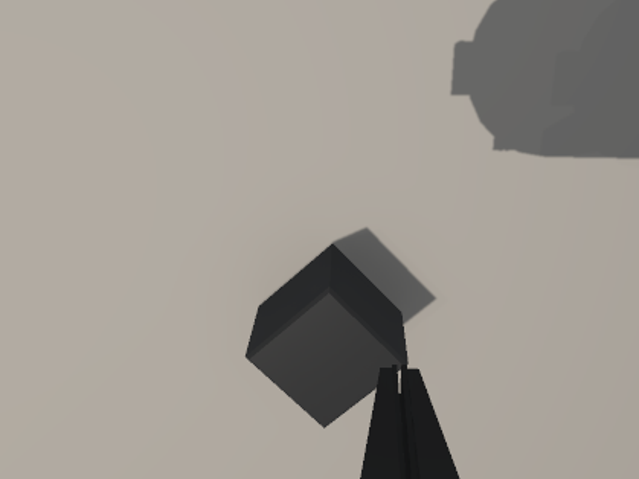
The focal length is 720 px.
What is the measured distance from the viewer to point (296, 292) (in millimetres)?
280

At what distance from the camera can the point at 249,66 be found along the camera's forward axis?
0.269 meters

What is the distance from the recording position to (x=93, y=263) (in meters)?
0.302

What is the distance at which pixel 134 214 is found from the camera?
29.3cm

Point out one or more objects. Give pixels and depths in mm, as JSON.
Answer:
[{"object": "cube", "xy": [327, 336], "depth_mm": 262}]

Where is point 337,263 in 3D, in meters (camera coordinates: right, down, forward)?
(0.007, 0.009, 0.281)

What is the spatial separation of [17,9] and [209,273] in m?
0.123

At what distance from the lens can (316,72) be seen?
26.8 centimetres

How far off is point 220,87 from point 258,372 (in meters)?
0.125

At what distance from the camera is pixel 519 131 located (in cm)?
27.3

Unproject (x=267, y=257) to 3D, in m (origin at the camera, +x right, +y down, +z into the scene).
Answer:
(-0.021, 0.007, 0.298)

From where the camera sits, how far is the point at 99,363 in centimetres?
32.1

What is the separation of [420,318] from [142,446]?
5.58 inches

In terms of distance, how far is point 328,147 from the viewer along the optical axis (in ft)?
0.915
